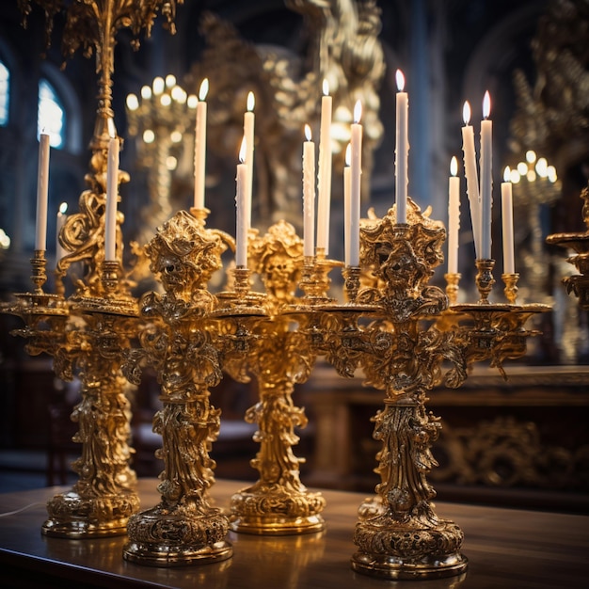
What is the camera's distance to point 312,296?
1.82 m

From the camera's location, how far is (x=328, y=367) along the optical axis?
5.61m

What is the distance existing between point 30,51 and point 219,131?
8.86 feet

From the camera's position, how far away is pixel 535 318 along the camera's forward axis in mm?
5391

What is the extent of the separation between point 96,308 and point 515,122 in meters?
5.13

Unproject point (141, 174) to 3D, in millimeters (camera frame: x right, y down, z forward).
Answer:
(-1737, -1363, 9656)

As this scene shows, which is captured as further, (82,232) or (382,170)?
(382,170)

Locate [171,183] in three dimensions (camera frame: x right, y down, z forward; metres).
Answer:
(-1.15, -1.05, 7.99)

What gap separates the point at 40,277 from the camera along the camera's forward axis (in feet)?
6.74

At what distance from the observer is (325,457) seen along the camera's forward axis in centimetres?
470

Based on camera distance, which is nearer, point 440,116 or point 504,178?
point 504,178

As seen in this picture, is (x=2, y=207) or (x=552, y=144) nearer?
(x=552, y=144)

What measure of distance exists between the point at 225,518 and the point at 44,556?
0.38m

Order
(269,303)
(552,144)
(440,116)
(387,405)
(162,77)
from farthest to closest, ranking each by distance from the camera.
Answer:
(162,77) → (440,116) → (552,144) → (269,303) → (387,405)

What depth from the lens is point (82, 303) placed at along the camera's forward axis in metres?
1.99

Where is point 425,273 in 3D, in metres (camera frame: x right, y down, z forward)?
(0.27, -0.04, 1.75)

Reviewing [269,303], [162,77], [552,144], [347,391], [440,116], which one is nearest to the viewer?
[269,303]

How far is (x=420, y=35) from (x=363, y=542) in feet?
22.9

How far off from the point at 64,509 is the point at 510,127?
5701 millimetres

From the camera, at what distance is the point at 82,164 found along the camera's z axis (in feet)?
32.3

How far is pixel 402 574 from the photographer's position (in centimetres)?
160

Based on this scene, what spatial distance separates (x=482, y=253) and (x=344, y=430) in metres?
3.10

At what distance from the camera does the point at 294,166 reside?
25.2 feet
